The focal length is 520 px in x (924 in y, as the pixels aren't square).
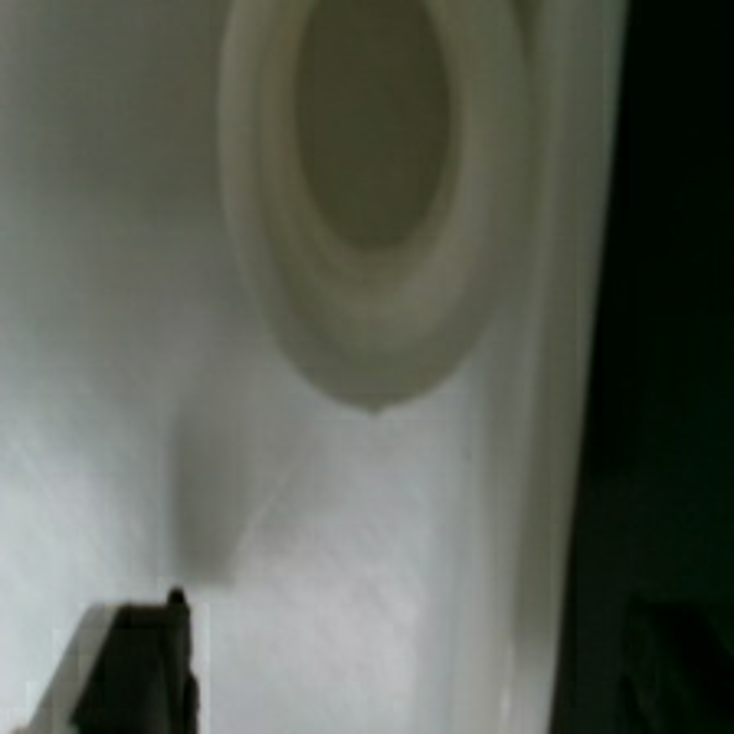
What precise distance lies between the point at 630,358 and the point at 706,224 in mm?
19

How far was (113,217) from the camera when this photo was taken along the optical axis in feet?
0.282

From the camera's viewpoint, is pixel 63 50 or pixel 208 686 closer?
pixel 63 50

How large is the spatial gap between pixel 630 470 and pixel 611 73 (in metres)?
0.036

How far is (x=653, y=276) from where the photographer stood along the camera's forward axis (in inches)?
3.16

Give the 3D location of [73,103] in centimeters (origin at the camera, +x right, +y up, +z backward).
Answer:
(-4.7, 2.3, -8.2)

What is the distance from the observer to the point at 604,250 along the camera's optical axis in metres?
0.079

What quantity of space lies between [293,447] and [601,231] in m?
0.056

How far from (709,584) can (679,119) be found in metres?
0.047

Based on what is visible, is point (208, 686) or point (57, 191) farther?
point (208, 686)

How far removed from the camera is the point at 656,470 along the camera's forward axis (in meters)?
0.087

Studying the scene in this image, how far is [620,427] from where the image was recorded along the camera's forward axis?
8.5 cm

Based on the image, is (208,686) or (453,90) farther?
(208,686)

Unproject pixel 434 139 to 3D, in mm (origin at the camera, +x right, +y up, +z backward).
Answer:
(10, 21, -86)

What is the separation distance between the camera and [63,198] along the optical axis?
8.5 centimetres

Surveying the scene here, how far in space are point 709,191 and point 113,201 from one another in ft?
0.329

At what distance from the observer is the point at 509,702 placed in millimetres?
101

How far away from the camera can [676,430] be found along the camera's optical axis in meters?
0.086

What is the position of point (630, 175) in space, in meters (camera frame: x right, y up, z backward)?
(0.038, 0.016, -0.077)

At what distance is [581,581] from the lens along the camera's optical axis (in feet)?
0.296
